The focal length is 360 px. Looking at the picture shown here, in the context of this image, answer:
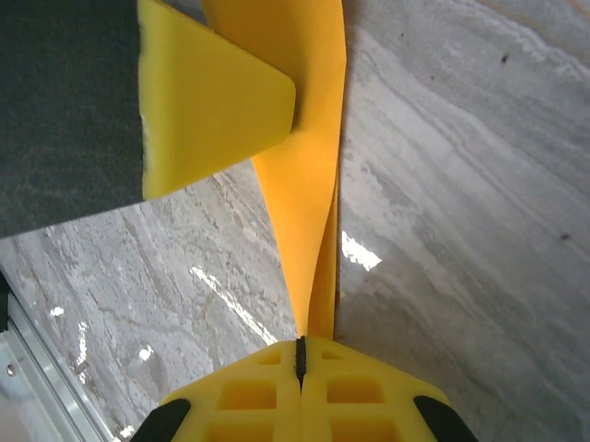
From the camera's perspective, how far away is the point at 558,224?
6.4 centimetres

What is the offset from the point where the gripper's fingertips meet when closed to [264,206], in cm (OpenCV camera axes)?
(-1.0, -4.0, 1.2)

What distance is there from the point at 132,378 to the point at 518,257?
176 millimetres

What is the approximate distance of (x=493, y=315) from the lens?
0.07 meters

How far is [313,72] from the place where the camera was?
0.283ft

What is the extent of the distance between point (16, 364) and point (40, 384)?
0.04m

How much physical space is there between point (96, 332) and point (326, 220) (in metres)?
0.16

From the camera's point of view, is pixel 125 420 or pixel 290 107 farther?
pixel 125 420

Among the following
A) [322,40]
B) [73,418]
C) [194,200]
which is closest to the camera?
[322,40]

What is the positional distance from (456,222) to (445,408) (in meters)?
0.04

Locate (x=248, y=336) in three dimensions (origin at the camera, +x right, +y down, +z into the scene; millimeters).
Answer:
(-16, 38, 119)

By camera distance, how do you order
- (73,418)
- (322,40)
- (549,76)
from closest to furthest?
(549,76), (322,40), (73,418)

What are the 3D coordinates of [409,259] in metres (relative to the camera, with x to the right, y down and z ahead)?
(0.026, 0.009, 0.082)

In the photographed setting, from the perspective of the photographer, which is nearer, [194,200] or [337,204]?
[337,204]

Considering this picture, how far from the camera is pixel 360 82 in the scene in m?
0.08

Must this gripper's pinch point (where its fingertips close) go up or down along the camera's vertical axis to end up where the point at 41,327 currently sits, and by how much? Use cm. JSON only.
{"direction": "down", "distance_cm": 3.7}

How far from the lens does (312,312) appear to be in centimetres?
9.8

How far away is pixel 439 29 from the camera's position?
70 millimetres

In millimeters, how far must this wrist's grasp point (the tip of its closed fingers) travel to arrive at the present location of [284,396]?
29

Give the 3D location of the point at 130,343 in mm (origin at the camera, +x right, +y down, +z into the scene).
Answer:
(-78, 58, 169)

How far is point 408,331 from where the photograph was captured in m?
0.09

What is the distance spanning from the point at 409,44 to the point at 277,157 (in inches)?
1.62

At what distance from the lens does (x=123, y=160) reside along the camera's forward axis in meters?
0.06

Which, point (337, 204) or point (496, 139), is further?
point (337, 204)

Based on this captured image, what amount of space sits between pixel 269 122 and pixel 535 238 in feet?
0.19

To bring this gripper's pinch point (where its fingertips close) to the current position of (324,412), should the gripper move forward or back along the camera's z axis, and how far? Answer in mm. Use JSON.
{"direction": "back", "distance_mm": 34}

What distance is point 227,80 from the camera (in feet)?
0.22
